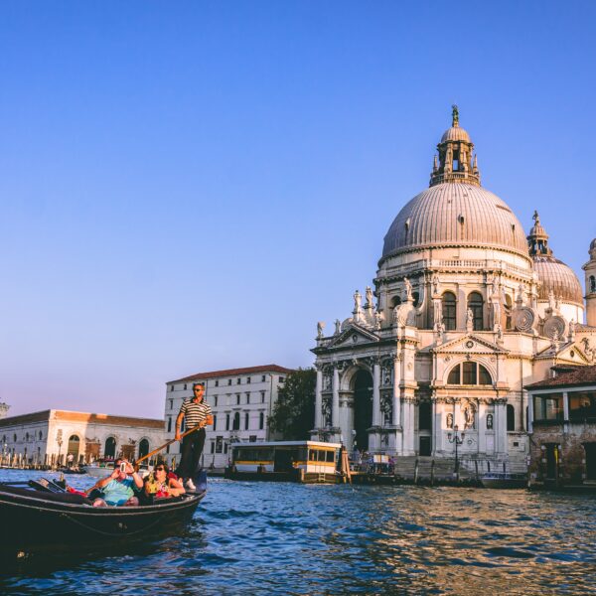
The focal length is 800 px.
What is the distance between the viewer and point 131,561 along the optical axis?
1226 centimetres

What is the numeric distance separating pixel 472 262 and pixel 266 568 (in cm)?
5043

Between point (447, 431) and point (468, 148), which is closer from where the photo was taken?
point (447, 431)

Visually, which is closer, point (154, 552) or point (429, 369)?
point (154, 552)

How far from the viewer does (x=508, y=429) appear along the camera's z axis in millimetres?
54000

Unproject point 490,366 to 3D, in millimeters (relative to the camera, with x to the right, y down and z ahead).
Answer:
(13158, 4658, 54625)

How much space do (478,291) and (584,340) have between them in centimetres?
1057

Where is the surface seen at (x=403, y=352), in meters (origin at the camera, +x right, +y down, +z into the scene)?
(7.39, 3.78, 55.72)

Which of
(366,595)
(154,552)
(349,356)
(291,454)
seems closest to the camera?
(366,595)

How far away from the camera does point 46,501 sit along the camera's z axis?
11.2 meters

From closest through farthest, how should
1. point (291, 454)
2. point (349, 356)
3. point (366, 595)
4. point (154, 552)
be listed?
point (366, 595) < point (154, 552) < point (291, 454) < point (349, 356)

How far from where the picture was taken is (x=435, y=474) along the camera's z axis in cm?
4856

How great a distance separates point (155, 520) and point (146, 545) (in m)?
0.45

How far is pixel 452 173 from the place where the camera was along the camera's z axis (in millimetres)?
68000

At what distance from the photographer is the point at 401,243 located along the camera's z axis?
63781mm

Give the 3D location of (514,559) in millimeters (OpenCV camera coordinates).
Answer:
(3678, 4456, 13586)

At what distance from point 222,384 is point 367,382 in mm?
21150

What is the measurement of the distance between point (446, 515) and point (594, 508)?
691 cm

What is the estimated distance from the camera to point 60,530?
38.4 ft

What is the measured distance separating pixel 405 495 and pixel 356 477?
14751mm

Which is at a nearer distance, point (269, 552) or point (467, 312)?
point (269, 552)

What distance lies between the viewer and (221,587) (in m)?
10.8

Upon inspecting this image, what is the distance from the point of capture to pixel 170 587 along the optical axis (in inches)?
416
